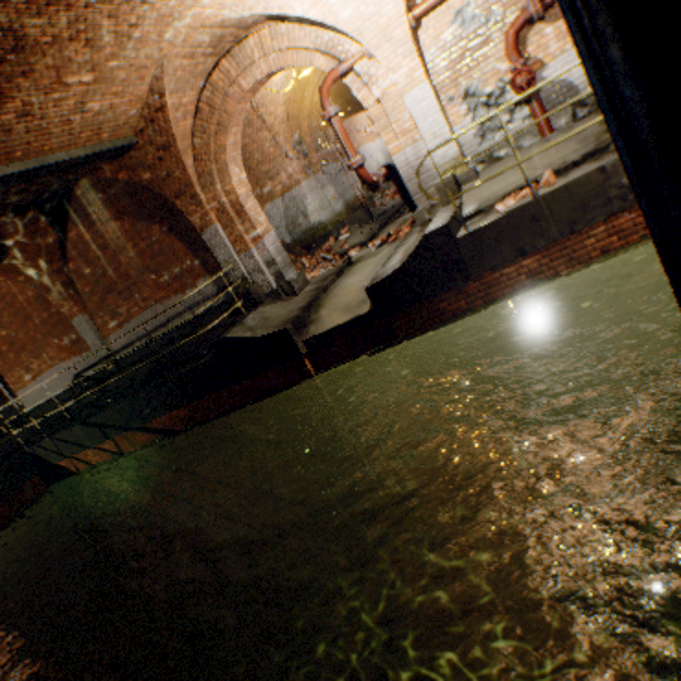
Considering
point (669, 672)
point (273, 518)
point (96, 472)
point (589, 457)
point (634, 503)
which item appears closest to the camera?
point (669, 672)

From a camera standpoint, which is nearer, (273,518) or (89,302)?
(273,518)

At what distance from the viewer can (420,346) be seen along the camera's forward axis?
34.5ft

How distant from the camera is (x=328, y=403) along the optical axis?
11.5 metres

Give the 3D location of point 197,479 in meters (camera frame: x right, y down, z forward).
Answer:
(-3.41, 3.33, 13.40)

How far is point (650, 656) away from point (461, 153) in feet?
27.1

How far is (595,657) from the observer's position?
7.85 meters

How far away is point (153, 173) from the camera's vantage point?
1243 cm

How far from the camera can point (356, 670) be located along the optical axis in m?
9.56

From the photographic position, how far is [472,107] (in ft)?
36.1

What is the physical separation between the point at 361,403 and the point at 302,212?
834 cm

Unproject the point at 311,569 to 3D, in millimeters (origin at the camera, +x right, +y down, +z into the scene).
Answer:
(-622, 4852, 11987)

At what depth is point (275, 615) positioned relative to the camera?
11.6 meters

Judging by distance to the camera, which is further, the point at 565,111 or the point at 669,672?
the point at 565,111

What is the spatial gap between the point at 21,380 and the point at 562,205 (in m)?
15.5

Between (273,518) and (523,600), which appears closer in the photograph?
(523,600)

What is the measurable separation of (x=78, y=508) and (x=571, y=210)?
45.3 feet

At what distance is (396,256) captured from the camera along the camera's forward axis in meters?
11.3

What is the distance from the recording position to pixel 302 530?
12.8 m

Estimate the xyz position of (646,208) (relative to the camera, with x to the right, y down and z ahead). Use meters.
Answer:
(0.74, -0.31, 1.63)

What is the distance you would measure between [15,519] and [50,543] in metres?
1.17

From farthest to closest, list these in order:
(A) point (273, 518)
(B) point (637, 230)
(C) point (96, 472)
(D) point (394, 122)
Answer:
(C) point (96, 472)
(A) point (273, 518)
(D) point (394, 122)
(B) point (637, 230)

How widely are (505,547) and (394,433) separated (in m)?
2.82
